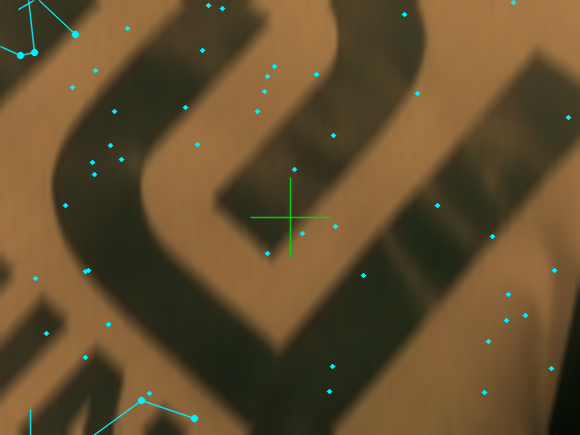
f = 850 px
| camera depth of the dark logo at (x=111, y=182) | 12.6 cm |
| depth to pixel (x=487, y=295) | 11.9 cm |
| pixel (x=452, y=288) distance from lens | 12.8 cm |
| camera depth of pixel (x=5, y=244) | 12.0 cm |
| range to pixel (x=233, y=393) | 12.3 cm |
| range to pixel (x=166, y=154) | 12.8 cm |
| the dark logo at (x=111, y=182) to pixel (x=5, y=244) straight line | 1.8 cm |
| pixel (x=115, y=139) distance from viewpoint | 12.7 cm |
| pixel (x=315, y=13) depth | 13.8 cm |
